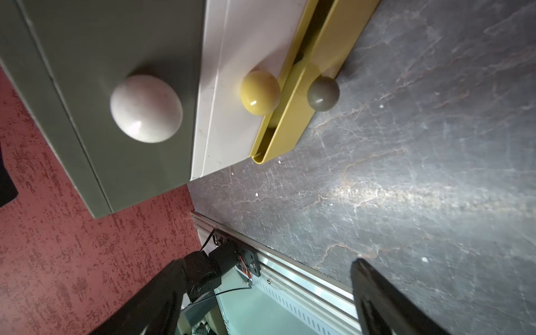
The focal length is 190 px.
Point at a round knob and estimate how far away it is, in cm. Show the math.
Position in the image: (146, 107)
Opposite edges: (123, 131), (169, 86)
Apparent size = sqrt((169 - 123)^2 + (131 - 86)^2) = 64 px
Real size: about 2.8 cm
Depth = focal length * real size / apparent size = 190 * 2.8 / 64 = 8.3 cm
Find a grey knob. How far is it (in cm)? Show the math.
Position in the image: (324, 92)
Opposite edges: (309, 87), (337, 101)
Apparent size = sqrt((337 - 309)^2 + (101 - 87)^2) = 31 px
Real size: about 2.7 cm
Depth = focal length * real size / apparent size = 190 * 2.7 / 31 = 16.5 cm
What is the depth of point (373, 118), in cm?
18.4
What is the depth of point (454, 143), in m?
0.147
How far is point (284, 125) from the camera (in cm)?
19.1
